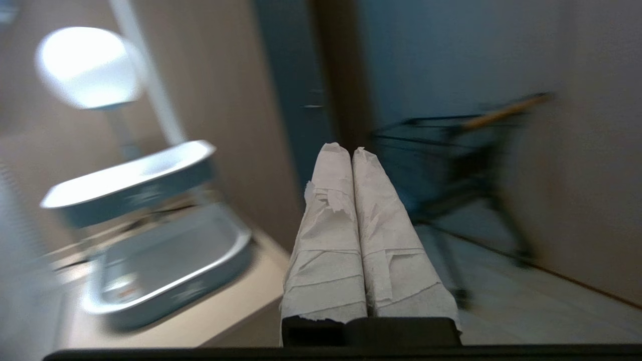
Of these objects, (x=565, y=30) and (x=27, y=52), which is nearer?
(x=27, y=52)

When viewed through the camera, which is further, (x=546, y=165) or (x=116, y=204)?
(x=546, y=165)

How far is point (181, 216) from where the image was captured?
3.131ft

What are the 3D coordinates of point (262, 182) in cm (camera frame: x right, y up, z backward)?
(-24.4, -0.4, -135.1)

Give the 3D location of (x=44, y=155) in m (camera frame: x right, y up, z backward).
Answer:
(-0.791, 0.075, -0.931)

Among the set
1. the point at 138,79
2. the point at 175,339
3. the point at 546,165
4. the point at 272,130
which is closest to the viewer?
the point at 175,339

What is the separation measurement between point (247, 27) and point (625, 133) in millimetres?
1614

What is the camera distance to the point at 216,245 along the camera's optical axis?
2.678 ft

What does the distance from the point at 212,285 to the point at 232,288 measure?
47 mm

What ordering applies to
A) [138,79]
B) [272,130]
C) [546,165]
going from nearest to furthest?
[138,79]
[272,130]
[546,165]

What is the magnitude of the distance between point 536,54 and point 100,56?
170.0 cm

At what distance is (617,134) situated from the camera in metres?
1.399

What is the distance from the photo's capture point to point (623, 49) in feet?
4.117

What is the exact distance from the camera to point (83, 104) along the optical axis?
77.4cm

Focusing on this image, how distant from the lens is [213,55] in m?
1.160

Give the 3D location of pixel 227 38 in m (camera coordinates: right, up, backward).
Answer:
(-0.340, 0.521, -1.186)

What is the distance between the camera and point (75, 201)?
2.054 ft

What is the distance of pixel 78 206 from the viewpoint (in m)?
0.620

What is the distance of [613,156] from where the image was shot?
4.735 ft

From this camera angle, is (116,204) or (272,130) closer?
(116,204)

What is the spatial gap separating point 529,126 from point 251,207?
1438 millimetres

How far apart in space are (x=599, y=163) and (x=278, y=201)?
1478 mm

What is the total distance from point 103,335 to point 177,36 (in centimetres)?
90.3
